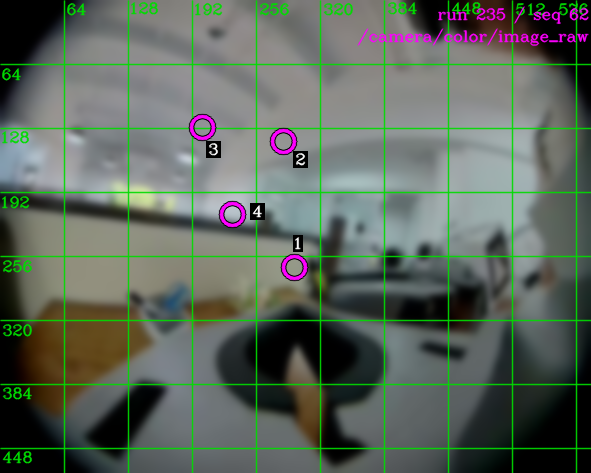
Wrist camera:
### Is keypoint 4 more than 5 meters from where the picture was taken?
No

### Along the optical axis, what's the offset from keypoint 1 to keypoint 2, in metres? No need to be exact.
1.3 meters

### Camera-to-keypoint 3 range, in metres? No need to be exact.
2.9 meters

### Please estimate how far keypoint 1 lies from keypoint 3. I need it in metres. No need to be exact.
4.7 meters

